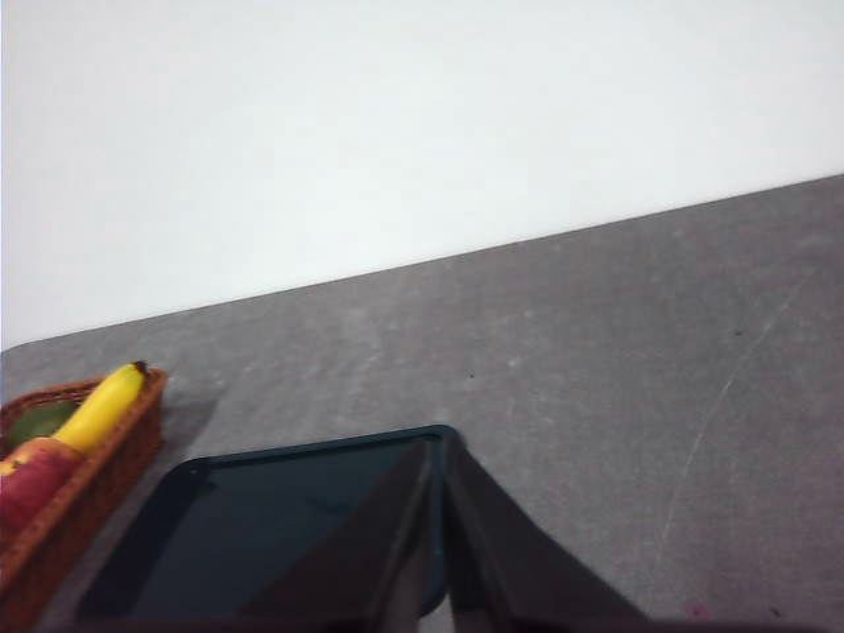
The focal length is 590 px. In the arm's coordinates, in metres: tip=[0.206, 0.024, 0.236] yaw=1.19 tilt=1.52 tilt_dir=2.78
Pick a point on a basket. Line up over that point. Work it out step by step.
Basket: pixel (45, 550)
Spot straight below the gripper: below the image
Gap right in the image ≈ -0.341 m
Gap up in the image ≈ 0.218 m
Image right, in the arm's axes = (cos(yaw), sin(yaw)) = (cos(1.19), sin(1.19)) = (0.372, 0.928)
Image up, in the arm's axes = (-sin(yaw), cos(yaw)) = (-0.928, 0.372)
Move = gap right × image right + gap up × image up = -0.341 × (0.372, 0.928) + 0.218 × (-0.928, 0.372) = (-0.329, -0.235) m
Target = tip + move = (0.206, 0.024) + (-0.329, -0.235) = (-0.123, -0.211) m
Length of the move = √((-0.329)² + (-0.235)²) = 0.404 m
Lined up already (within 0.02 m)? 0.404 ≥ 0.02, so no
